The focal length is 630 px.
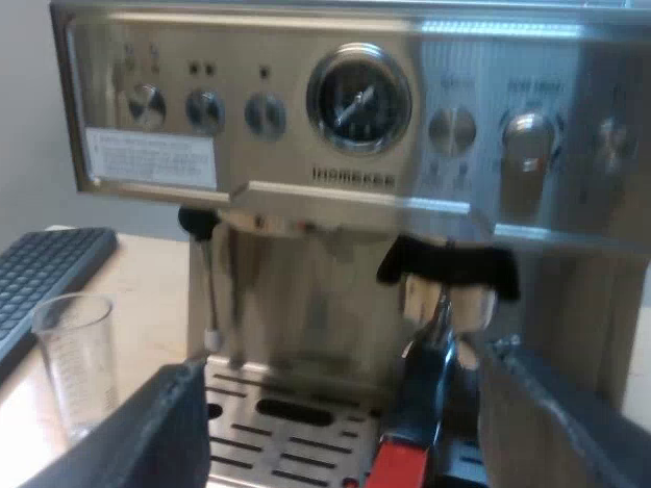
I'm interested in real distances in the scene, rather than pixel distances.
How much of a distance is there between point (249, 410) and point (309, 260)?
113mm

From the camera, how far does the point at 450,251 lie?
33.7 centimetres

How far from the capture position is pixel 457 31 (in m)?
0.255

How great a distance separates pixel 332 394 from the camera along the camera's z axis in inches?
18.20

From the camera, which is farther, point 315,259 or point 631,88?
point 315,259

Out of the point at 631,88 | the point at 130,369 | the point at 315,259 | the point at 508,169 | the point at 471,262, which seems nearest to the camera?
the point at 631,88

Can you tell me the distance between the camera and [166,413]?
96 mm

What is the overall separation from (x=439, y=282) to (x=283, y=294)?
0.149 m

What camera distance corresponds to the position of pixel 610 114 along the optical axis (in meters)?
0.249

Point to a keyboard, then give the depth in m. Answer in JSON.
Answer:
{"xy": [45, 267], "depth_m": 0.739}

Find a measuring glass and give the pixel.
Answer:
[76, 351]

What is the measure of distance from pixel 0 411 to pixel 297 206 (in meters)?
0.374

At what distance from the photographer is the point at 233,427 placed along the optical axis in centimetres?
42.9

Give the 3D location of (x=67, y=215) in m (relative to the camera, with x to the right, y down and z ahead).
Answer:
(-0.443, -0.048, 1.109)

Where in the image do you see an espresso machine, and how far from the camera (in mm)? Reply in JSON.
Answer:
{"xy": [357, 180], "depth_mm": 293}

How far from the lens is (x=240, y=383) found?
0.474 m

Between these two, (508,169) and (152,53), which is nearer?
(508,169)

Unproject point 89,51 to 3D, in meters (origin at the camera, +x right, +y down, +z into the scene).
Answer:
(-0.112, -0.091, 0.307)

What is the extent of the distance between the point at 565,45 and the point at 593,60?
0.48 inches

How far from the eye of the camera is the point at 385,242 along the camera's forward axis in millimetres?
419
